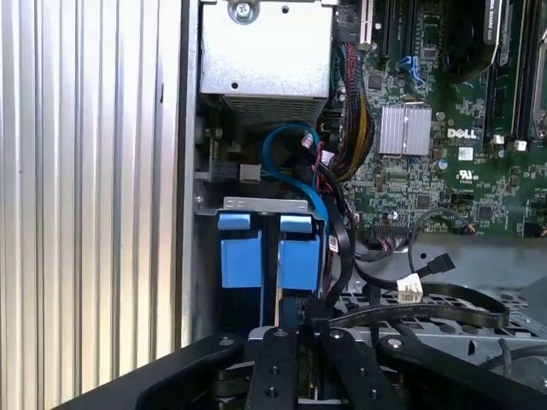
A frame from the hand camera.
I want to know how far the spot at (x=377, y=71) is from the camera.
1) 3 inches 2) 12 inches 3) 1 inch 4) 6 inches
2)
What is the depth value of the spot at (x=338, y=342)?
1) 4 inches 2) 7 inches
1)
Taking the spot at (x=232, y=72) as the closer one, how much farther is the spot at (x=423, y=178)?
1) 6 inches 2) 19 inches 3) 10 inches
1)
Next, the distance between the spot at (x=423, y=178) and the spot at (x=233, y=70).
1) 5 inches 2) 3 inches 3) 9 inches
3)
What's the camera's distance to the spot at (x=233, y=70)?
1) 9 inches 2) 6 inches
2)
what depth is the spot at (x=207, y=38) at
1) 6 inches 2) 13 inches
1)
If I'm looking through this camera, how far away is the spot at (x=393, y=227)?
1) 50 inches 2) 24 inches 3) 12 inches
3)
